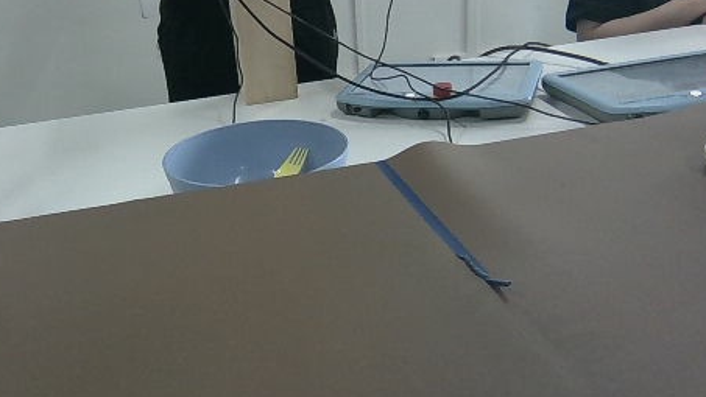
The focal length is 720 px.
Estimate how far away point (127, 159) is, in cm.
105.7
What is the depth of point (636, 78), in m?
1.06
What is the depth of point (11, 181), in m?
1.02
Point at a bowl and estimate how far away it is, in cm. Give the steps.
Pixel: (232, 154)
Edge pixels: (162, 164), (344, 138)
Span in pixels = √((344 - 162)² + (164 - 138)²) = 184 px
Real span ≈ 19.5 cm
Depth = focal length · real span / span in pixels = 720 · 19.5 / 184 = 76.3 cm
